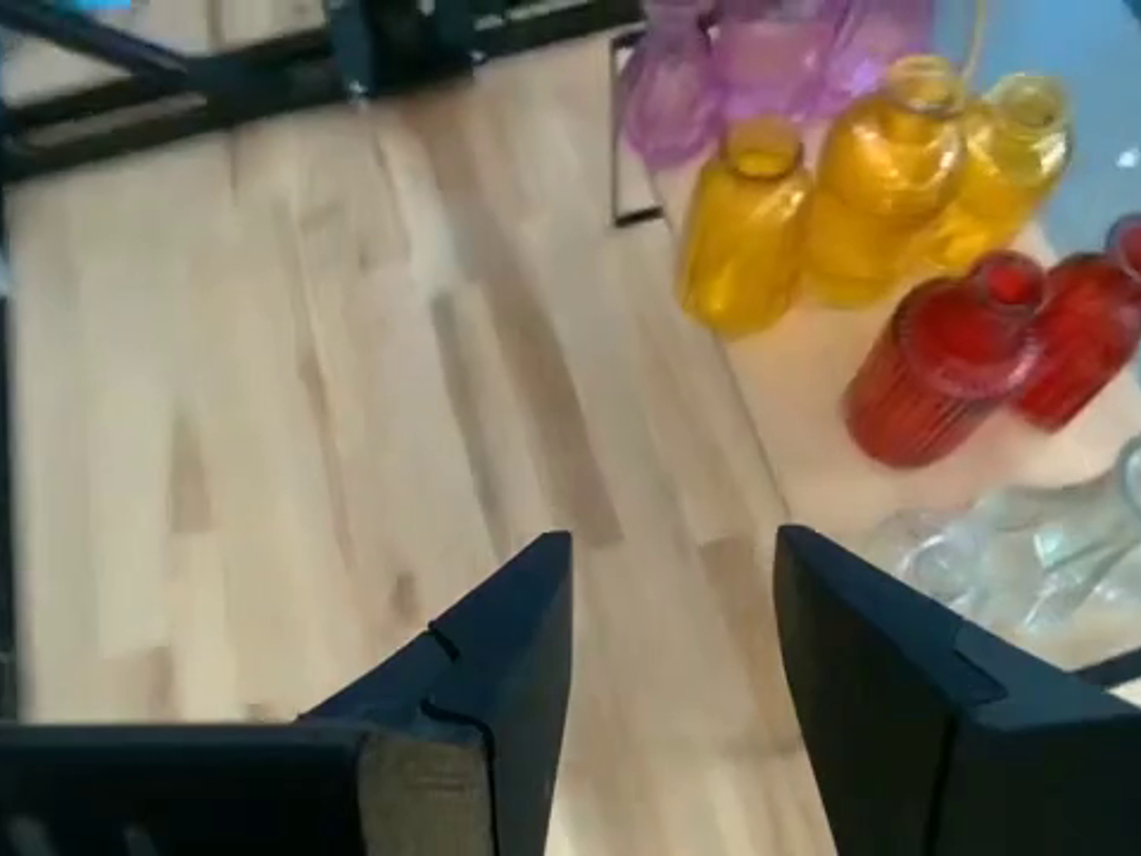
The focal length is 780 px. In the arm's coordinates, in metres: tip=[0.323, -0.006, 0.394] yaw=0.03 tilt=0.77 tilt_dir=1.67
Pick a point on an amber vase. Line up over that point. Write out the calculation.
Amber vase: pixel (1018, 129)
Going straight down, the gripper lands at: (664, 721)
Error right in the picture ≈ 0.165 m
Error up in the picture ≈ 0.237 m
Picture right, in the arm's axes = (cos(yaw), sin(yaw)) = (cos(0.03), sin(0.03)) = (1.000, 0.030)
Picture up, in the arm's axes = (-sin(yaw), cos(yaw)) = (-0.030, 1.000)
Move = error right × picture right + error up × picture up = 0.165 × (1.000, 0.030) + 0.237 × (-0.030, 1.000) = (0.158, 0.242) m
Target = tip + move = (0.323, -0.006) + (0.158, 0.242) = (0.481, 0.236) m
Length of the move = √(0.158² + 0.242²) = 0.289 m
Lined up to begin with (within 0.02 m)? 0.289 ≥ 0.02, so no
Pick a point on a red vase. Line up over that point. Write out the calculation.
Red vase: pixel (954, 355)
Going straight down, the gripper lands at: (664, 721)
Error right in the picture ≈ 0.116 m
Error up in the picture ≈ 0.122 m
Picture right, in the arm's axes = (cos(yaw), sin(yaw)) = (cos(0.03), sin(0.03)) = (1.000, 0.030)
Picture up, in the arm's axes = (-sin(yaw), cos(yaw)) = (-0.030, 1.000)
Move = error right × picture right + error up × picture up = 0.116 × (1.000, 0.030) + 0.122 × (-0.030, 1.000) = (0.112, 0.125) m
Target = tip + move = (0.323, -0.006) + (0.112, 0.125) = (0.435, 0.119) m
Length of the move = √(0.112² + 0.125²) = 0.168 m
Lined up to begin with (within 0.02 m)? 0.168 ≥ 0.02, so no
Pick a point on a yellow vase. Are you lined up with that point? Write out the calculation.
Yellow vase: pixel (738, 284)
Going straight down, the gripper lands at: (664, 721)
Error right in the picture ≈ 0.040 m
Error up in the picture ≈ 0.185 m
Picture right, in the arm's axes = (cos(yaw), sin(yaw)) = (cos(0.03), sin(0.03)) = (1.000, 0.030)
Picture up, in the arm's axes = (-sin(yaw), cos(yaw)) = (-0.030, 1.000)
Move = error right × picture right + error up × picture up = 0.040 × (1.000, 0.030) + 0.185 × (-0.030, 1.000) = (0.034, 0.186) m
Target = tip + move = (0.323, -0.006) + (0.034, 0.186) = (0.357, 0.180) m
Length of the move = √(0.034² + 0.186²) = 0.189 m
Lined up (within 0.02 m)? 0.189 ≥ 0.02, so no
